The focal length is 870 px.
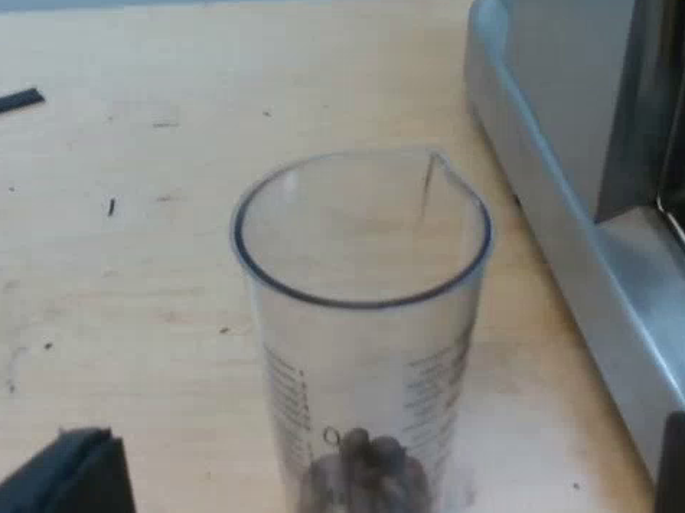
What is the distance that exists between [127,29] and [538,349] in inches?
12.73

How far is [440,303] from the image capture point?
0.528ft

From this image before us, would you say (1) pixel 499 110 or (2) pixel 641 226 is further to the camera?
(1) pixel 499 110

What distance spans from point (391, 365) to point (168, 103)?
1.009 feet

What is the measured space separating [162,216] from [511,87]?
0.499 feet

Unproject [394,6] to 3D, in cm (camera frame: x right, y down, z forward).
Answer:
(3.1, -14.9, 53.0)

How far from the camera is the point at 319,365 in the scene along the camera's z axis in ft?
0.559

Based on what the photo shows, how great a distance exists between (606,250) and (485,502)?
85mm

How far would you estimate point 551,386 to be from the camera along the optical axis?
289mm

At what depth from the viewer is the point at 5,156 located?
1.335 feet

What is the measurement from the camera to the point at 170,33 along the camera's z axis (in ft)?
1.657

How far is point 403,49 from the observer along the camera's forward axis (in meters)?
0.487

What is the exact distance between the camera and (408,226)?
200 mm

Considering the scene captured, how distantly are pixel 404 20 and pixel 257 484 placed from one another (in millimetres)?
332

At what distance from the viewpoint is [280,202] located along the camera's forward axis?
0.623 ft

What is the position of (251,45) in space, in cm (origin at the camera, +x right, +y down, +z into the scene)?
(-5.0, -11.7, 49.2)

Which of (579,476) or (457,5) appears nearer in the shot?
(579,476)

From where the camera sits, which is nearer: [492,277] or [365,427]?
[365,427]

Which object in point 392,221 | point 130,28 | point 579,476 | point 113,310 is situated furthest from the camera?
point 130,28

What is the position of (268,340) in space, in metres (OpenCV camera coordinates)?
(-0.015, 0.017, 0.178)

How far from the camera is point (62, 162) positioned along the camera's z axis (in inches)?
15.82

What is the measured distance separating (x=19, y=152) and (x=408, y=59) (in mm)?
204

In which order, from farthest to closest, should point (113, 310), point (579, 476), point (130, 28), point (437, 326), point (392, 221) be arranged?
point (130, 28)
point (113, 310)
point (579, 476)
point (392, 221)
point (437, 326)
